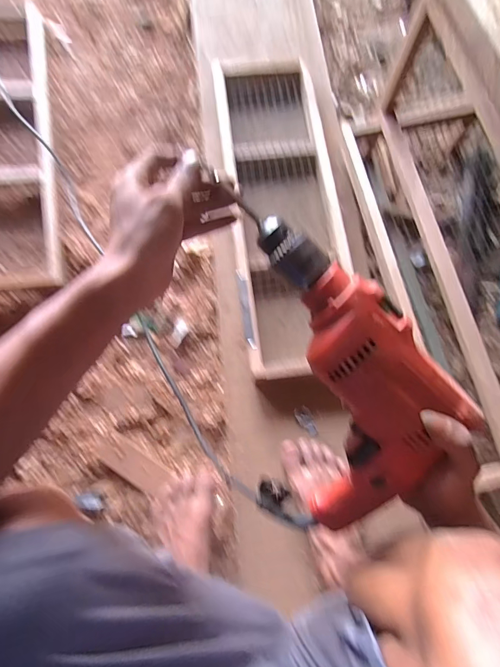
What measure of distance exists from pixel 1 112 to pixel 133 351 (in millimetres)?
541

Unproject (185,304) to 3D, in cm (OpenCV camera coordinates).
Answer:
(-11.6, -5.3, 70.1)

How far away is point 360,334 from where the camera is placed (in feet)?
0.968

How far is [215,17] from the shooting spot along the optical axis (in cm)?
86.1

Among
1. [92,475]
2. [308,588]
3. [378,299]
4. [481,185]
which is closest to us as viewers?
[378,299]

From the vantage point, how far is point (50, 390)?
0.842ft

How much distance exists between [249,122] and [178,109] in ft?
0.564

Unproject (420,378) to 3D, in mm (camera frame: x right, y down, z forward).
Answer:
(132, 35, 300)

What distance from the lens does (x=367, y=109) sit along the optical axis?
2.771ft

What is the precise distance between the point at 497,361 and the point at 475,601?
625 mm

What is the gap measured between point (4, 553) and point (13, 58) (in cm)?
97.9

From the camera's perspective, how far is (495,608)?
184 millimetres

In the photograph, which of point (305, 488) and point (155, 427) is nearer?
point (305, 488)

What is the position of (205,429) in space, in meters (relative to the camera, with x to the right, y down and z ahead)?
(-0.075, 0.163, 0.657)

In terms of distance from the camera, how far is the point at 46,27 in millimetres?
845

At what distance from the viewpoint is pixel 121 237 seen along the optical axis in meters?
0.273

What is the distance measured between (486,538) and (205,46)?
38.74 inches

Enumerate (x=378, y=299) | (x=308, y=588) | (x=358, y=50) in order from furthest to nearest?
(x=358, y=50), (x=308, y=588), (x=378, y=299)

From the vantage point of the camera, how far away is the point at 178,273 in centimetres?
72.6

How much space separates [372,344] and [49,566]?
0.256 metres

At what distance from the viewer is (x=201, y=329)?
685 mm

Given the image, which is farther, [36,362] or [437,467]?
[437,467]

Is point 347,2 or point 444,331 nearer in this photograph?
point 444,331
